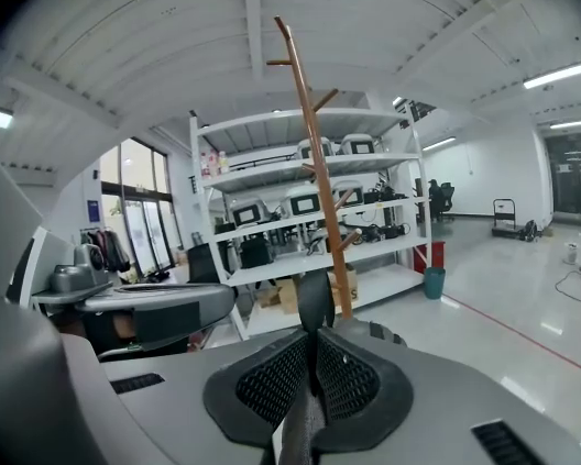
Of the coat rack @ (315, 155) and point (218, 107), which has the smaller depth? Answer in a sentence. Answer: In the depth comparison of the coat rack @ (315, 155) and point (218, 107), the closer one is the coat rack @ (315, 155).
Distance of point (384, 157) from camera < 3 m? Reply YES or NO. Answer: YES
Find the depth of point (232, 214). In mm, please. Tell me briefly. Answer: Measured from the camera, point (232, 214) is 1441 mm away.
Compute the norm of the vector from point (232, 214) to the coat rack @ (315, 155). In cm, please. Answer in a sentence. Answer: Point (232, 214) and the coat rack @ (315, 155) sit about 117.6 cm from each other.
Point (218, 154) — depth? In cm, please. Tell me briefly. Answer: Point (218, 154) appears at a camera distance of 121.5 cm.
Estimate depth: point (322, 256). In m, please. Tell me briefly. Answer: The camera is separated from point (322, 256) by 1.465 m.
